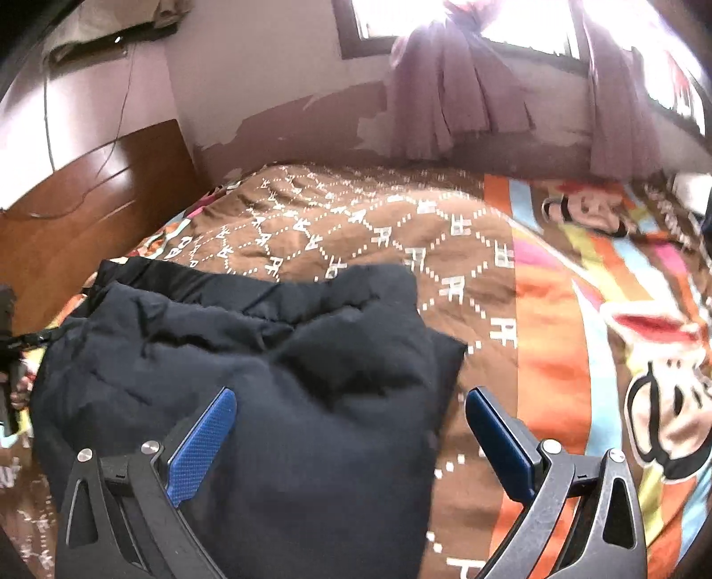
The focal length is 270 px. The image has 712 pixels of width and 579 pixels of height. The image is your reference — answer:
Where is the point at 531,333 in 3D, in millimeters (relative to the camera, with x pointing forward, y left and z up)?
(198, -155, -23)

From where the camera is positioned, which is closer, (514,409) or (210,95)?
(514,409)

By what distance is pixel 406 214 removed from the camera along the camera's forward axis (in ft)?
1.173

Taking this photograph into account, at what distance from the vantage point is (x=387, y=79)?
0.684m

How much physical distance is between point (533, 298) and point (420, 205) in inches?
8.13

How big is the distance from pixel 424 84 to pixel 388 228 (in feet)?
2.076

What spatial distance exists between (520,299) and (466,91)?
74.2cm

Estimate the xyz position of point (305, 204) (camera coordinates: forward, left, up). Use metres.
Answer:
(0.590, 0.106, 0.235)

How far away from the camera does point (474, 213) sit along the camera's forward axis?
31.3cm

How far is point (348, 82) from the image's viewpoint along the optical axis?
2.379ft

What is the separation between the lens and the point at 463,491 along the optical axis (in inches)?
5.14

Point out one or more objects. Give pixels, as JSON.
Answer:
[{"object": "folded black padded jacket", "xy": [249, 365]}]

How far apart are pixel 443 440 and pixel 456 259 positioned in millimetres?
192

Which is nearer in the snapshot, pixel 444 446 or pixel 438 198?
pixel 444 446

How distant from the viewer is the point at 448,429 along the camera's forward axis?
16.2 cm

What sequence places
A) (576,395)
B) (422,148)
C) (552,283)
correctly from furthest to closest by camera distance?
(422,148)
(552,283)
(576,395)

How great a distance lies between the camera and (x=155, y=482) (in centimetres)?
4.6

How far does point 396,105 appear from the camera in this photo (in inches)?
26.95
